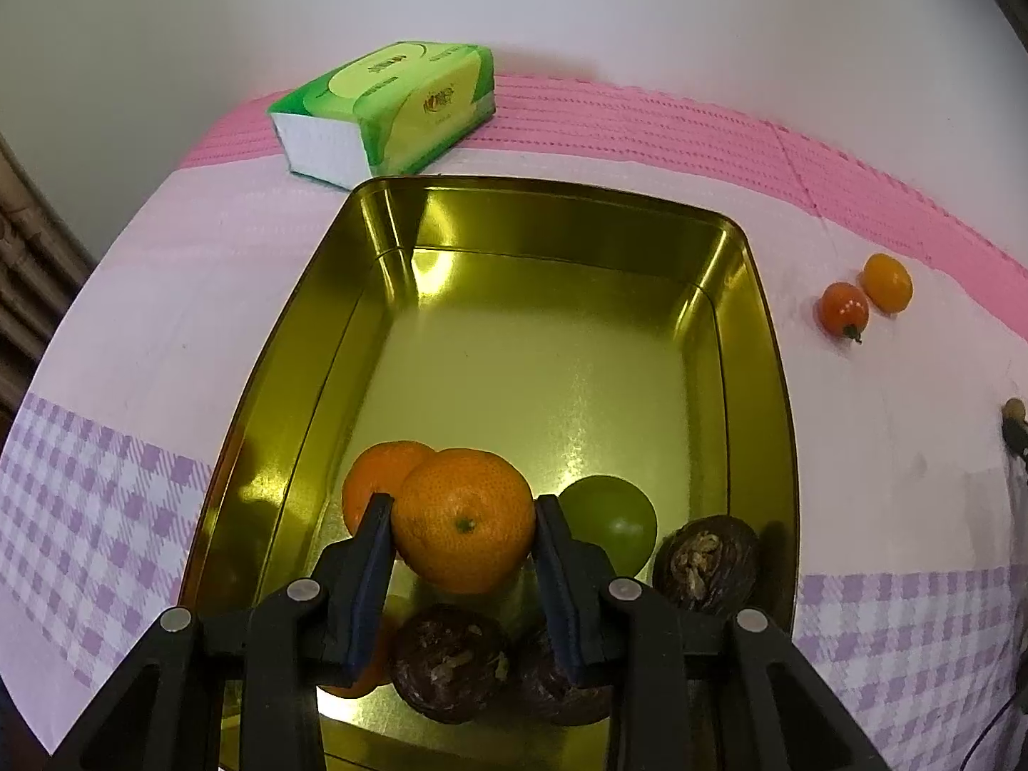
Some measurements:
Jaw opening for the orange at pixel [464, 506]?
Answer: 0.036 meters.
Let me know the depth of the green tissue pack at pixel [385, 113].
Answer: 0.207 meters.
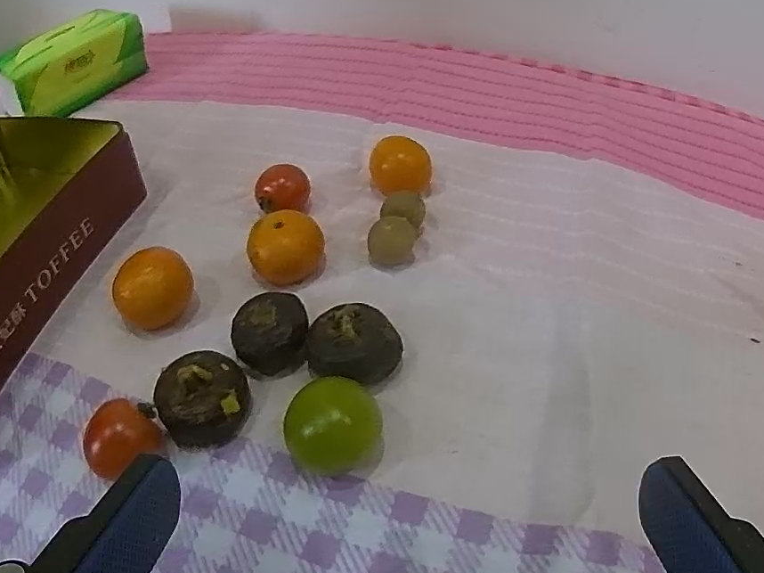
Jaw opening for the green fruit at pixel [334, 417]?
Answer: 0.037 meters.
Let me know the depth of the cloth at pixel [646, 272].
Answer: 0.281 meters.
